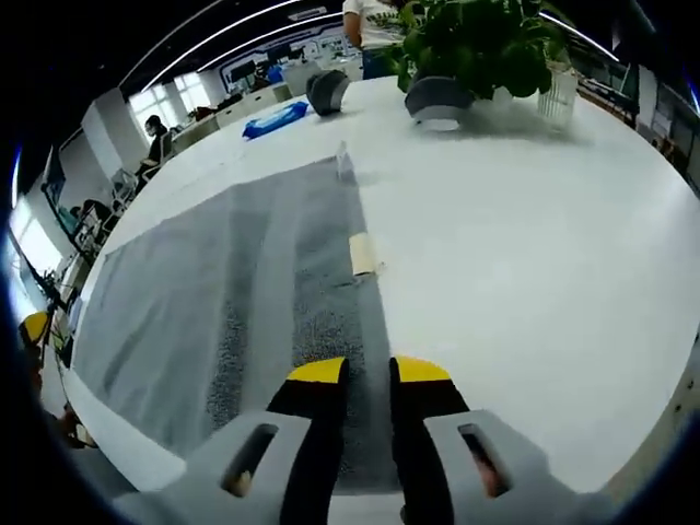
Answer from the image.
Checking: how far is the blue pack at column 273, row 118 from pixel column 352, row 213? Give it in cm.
45.9cm
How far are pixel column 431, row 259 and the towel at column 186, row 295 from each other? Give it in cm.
23.9cm
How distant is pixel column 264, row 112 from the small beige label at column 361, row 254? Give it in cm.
87.9cm
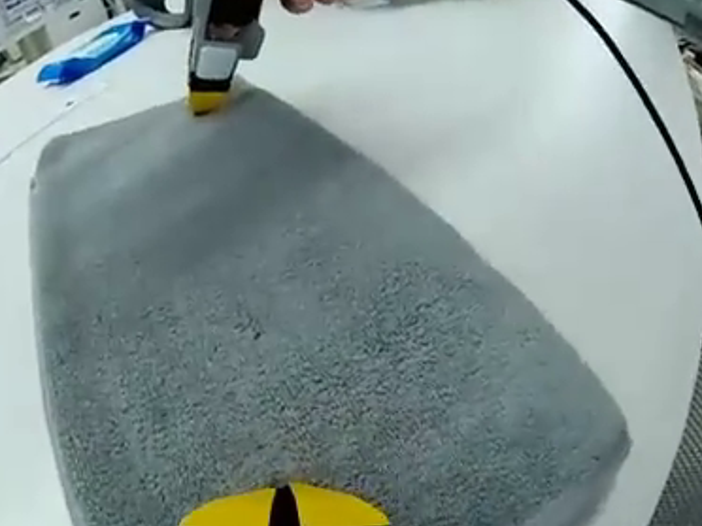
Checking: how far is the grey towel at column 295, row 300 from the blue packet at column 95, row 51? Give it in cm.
55.9cm
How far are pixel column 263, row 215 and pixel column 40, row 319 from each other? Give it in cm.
13.3cm
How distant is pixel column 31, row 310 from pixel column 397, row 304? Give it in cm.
19.8cm
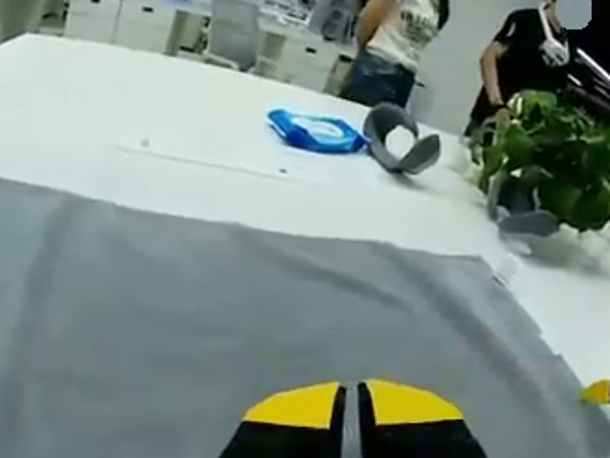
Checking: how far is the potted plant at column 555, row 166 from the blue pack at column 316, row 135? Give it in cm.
45.7cm
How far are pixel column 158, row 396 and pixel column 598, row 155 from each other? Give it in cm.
76.3cm
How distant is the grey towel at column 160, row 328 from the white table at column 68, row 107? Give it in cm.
43.8cm
